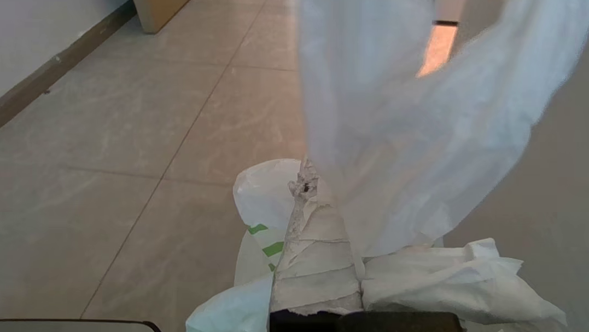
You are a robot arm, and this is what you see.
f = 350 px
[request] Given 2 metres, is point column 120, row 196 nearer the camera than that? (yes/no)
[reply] Yes.
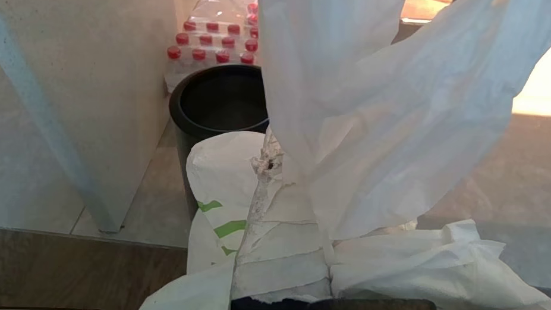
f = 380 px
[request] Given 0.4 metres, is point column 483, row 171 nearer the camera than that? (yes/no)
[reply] No.
